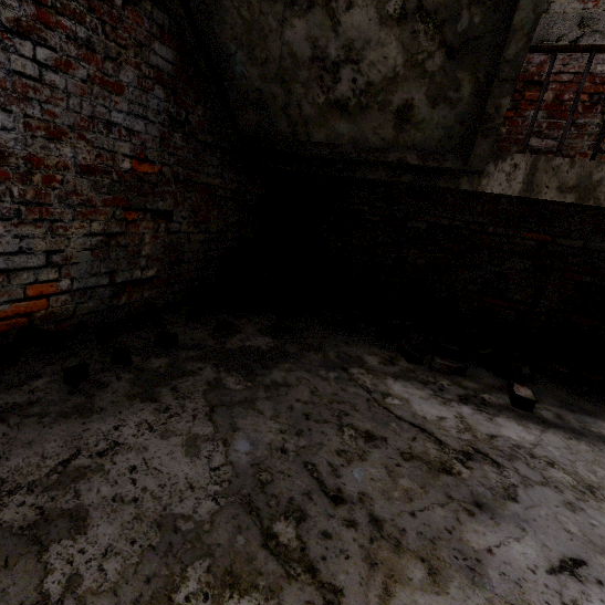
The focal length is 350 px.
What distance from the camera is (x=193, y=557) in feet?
3.62

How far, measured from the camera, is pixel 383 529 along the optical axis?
4.48 ft

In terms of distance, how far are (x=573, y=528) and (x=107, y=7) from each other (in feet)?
12.2

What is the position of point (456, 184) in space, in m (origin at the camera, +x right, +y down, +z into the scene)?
(1.34, -1.03, 3.22)

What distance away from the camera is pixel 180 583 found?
3.36 feet

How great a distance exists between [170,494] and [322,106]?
2.98m

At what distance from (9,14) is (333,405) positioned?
2680mm

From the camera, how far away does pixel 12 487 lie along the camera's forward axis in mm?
1207

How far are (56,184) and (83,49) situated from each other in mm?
815

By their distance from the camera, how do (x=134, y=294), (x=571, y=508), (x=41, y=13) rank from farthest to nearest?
(x=134, y=294), (x=41, y=13), (x=571, y=508)

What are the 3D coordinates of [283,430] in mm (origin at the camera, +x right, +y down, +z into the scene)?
(-105, 674, 1833)

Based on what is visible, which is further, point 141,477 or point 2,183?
point 2,183

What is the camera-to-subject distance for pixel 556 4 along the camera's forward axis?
4.02 m

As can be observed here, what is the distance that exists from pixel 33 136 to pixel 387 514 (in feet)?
8.64

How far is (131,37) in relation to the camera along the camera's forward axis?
235 cm

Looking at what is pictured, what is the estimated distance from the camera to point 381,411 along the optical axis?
7.22 ft

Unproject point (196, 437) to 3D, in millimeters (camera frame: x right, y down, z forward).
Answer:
(-513, 649, 1652)

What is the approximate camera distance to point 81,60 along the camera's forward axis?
6.82 feet

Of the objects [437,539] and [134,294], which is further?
[134,294]

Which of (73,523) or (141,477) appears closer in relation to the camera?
(73,523)

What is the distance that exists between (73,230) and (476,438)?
2.84 meters

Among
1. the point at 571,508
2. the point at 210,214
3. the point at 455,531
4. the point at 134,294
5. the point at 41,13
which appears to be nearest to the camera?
the point at 455,531

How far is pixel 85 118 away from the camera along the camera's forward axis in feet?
7.17
